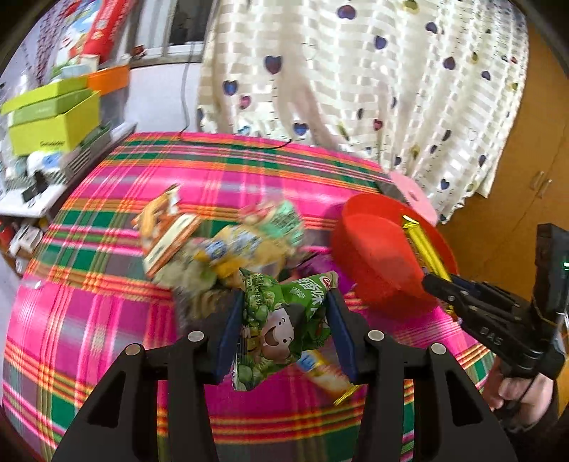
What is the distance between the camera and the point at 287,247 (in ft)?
0.844

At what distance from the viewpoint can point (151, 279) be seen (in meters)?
0.211

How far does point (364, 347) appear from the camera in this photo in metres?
0.072

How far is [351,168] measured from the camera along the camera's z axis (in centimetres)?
54.8

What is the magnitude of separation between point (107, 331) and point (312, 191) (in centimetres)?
39.4

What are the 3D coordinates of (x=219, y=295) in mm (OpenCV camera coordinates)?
(-62, 56, 201)

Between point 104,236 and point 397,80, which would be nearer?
point 104,236

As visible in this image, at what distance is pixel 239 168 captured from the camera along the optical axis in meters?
0.413

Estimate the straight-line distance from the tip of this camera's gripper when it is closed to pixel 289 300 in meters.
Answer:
0.022

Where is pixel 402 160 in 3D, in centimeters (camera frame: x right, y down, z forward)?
(46.9, -30.7, 72.7)

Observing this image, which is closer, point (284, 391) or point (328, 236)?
point (284, 391)

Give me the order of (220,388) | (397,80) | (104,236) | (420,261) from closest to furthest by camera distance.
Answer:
(220,388) < (420,261) < (104,236) < (397,80)

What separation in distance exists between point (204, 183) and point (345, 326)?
0.340 metres

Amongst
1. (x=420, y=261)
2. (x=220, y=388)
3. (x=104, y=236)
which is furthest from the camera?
(x=104, y=236)

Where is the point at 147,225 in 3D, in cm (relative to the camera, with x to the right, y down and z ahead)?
(-14.9, -1.4, 20.7)

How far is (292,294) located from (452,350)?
0.994 feet

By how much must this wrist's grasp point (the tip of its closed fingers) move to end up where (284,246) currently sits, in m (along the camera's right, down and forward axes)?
(0.002, -0.026, 0.110)

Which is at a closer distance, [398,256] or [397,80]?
[398,256]

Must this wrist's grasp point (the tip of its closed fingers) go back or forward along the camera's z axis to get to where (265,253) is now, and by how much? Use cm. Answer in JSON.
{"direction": "forward", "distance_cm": 6.8}

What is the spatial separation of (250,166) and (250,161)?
2.3 centimetres

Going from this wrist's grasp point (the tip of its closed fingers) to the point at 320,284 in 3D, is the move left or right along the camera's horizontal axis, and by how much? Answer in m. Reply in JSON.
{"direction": "right", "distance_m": 0.022}

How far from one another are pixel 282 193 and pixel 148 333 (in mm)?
302

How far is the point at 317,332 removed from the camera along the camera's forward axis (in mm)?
112

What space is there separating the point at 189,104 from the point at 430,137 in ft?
2.831

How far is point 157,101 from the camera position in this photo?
0.531m

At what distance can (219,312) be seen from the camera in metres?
0.094

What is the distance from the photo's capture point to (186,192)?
327mm
